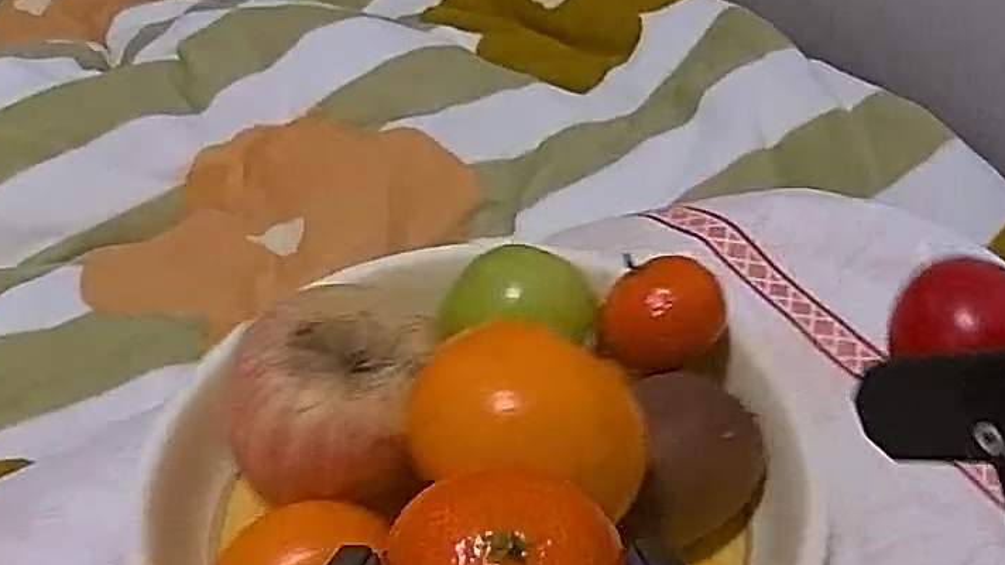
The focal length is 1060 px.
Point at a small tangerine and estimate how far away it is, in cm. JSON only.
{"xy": [662, 311], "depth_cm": 30.9}
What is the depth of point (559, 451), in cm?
24.3
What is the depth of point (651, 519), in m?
0.282
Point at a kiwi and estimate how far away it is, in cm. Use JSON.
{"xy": [705, 449], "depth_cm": 28.9}
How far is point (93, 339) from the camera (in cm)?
64.3
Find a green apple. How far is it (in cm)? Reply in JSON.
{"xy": [518, 290], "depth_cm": 32.0}
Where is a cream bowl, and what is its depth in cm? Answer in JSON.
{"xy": [786, 483], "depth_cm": 29.4}
